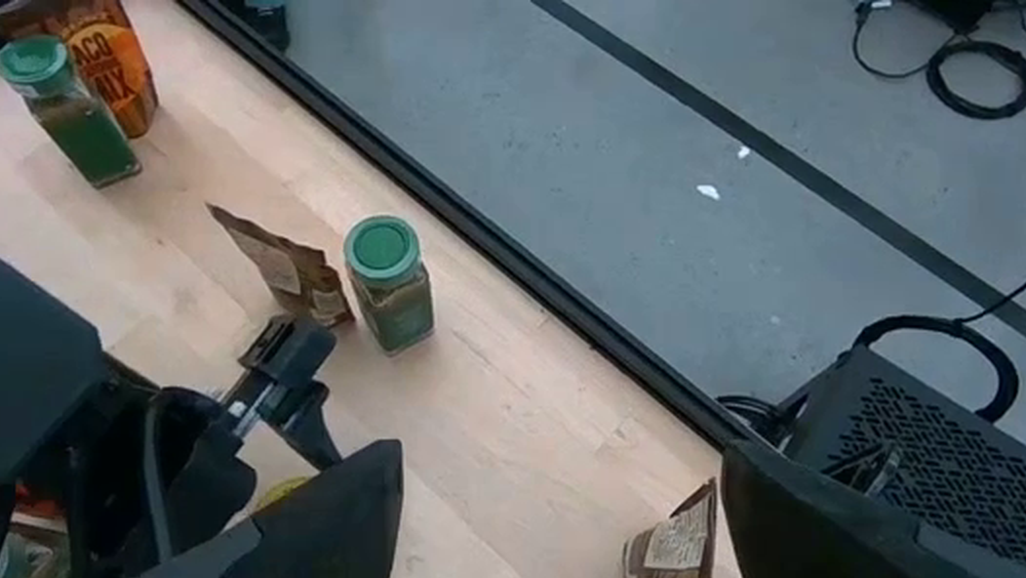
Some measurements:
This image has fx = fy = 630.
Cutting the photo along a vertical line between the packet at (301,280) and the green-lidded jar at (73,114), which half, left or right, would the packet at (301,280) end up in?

right

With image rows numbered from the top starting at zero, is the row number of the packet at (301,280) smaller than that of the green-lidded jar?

no

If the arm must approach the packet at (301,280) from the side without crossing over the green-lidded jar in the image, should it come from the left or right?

right

